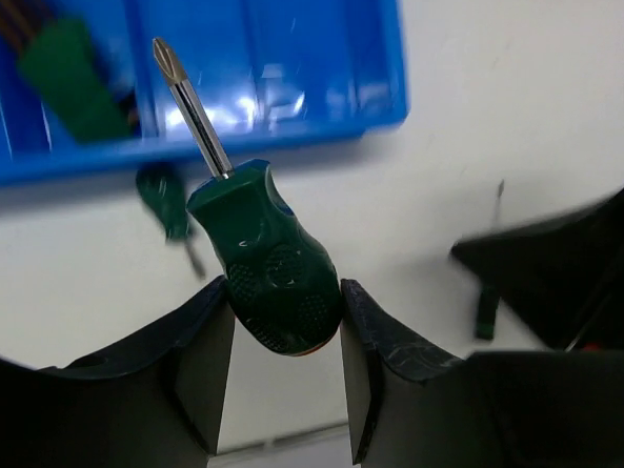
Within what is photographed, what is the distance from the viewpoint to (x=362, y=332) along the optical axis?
0.090 meters

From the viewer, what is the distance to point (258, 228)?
0.114 m

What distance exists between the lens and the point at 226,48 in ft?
1.053

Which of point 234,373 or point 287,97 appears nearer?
point 234,373

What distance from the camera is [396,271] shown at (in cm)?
36.9

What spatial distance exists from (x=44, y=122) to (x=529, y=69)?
403mm

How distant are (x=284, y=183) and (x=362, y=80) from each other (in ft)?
0.333

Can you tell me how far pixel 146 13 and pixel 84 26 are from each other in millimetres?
63

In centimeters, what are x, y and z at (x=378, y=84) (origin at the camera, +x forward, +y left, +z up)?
(29.5, -4.7, 10.6)

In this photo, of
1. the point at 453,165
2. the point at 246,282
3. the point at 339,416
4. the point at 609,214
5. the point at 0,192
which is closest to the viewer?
the point at 339,416

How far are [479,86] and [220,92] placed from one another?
0.224 metres

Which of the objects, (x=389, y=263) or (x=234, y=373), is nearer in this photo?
(x=234, y=373)

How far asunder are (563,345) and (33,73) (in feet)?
1.138

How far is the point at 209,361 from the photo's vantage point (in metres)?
0.074

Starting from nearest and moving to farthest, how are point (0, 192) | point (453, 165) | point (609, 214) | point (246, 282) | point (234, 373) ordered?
point (234, 373), point (246, 282), point (609, 214), point (0, 192), point (453, 165)

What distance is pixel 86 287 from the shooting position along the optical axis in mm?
322

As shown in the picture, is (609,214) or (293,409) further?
(609,214)

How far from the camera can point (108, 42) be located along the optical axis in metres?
0.305

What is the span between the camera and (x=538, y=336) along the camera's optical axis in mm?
209

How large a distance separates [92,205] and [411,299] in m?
0.280

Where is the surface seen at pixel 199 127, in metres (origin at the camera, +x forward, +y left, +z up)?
(0.120, 0.033, 0.031)

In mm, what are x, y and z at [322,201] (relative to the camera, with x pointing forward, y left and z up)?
(351, -9, 27)

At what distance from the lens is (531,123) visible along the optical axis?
1.243 feet
